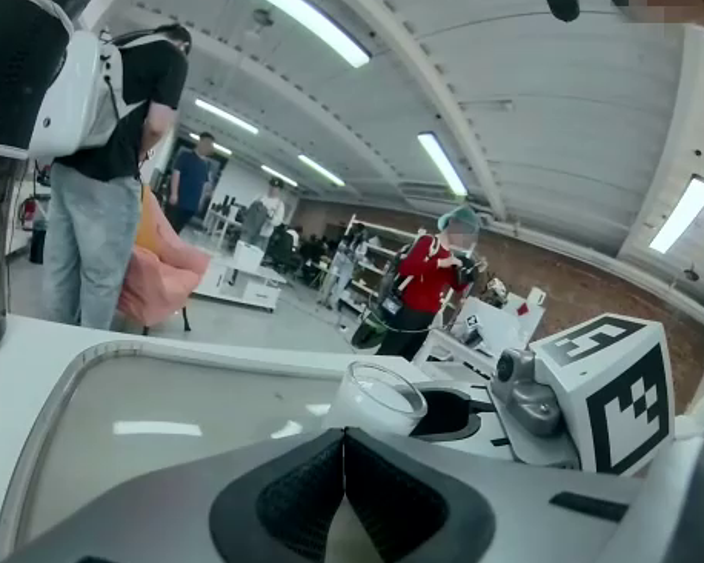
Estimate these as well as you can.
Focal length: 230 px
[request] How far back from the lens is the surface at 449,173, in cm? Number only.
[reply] 276.5
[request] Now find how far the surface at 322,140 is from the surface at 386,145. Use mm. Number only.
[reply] 1341
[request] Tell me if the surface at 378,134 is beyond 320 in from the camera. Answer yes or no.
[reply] No
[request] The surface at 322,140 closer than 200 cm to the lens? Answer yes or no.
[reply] No
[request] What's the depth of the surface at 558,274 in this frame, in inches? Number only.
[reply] 111.4
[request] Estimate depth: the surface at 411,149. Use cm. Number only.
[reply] 333.0
